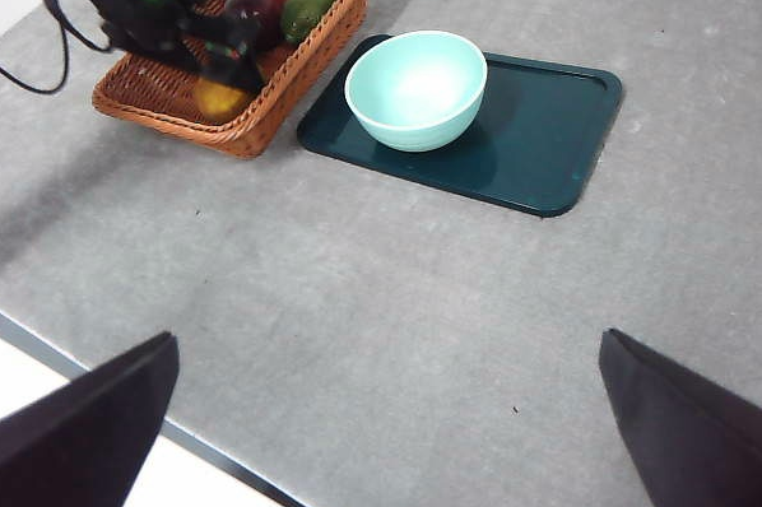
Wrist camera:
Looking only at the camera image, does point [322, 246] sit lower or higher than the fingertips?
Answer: higher
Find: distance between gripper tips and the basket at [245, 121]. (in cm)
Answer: 39.6 cm
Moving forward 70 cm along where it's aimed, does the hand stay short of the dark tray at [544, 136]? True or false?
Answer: false
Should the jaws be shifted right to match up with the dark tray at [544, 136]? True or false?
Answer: true
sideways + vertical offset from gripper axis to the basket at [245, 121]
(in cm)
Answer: left by 12.1 cm and down by 3.3 cm
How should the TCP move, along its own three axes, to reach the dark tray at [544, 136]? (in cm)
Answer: right by 13.2 cm, down by 4.5 cm and forward by 37.1 cm
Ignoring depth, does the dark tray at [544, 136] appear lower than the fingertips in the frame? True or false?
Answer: false
